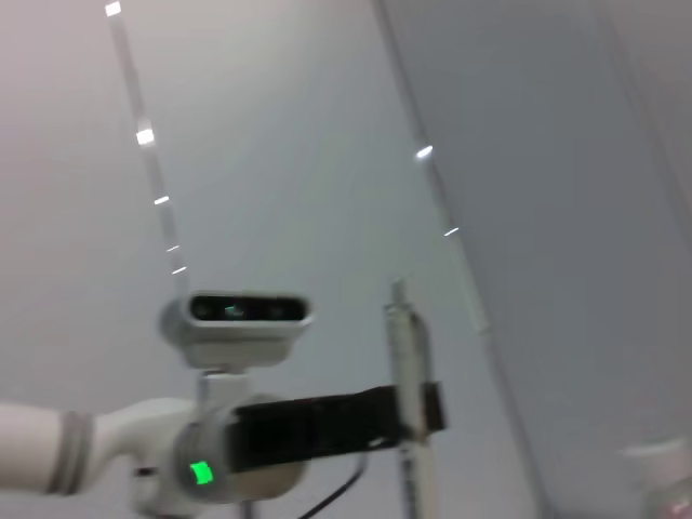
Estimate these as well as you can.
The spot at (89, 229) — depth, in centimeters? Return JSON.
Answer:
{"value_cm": 84.7}
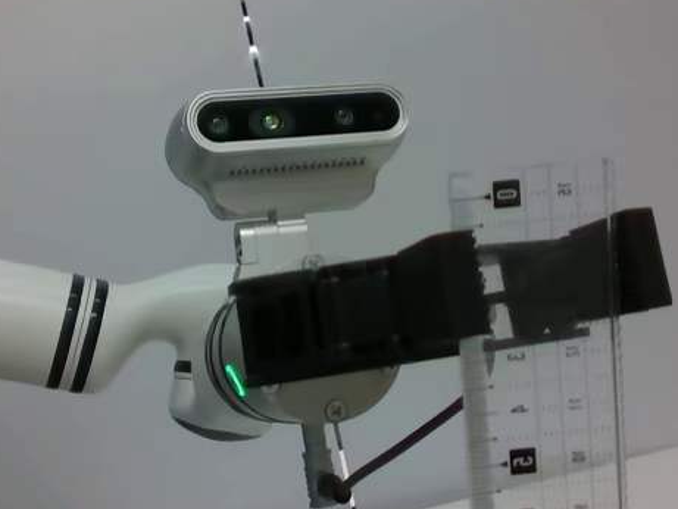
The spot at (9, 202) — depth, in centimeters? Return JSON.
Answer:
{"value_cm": 78.1}
